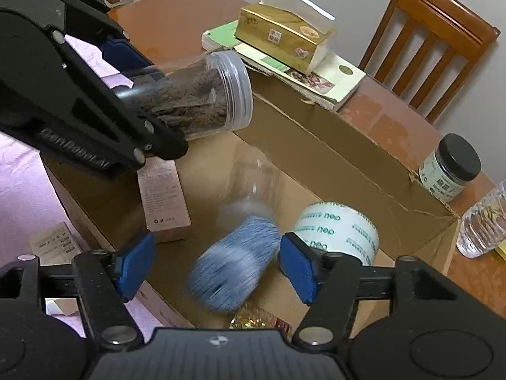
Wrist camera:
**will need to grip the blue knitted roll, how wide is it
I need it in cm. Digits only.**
4.7

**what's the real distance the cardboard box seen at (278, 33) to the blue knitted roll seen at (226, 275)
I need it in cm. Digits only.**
35.2

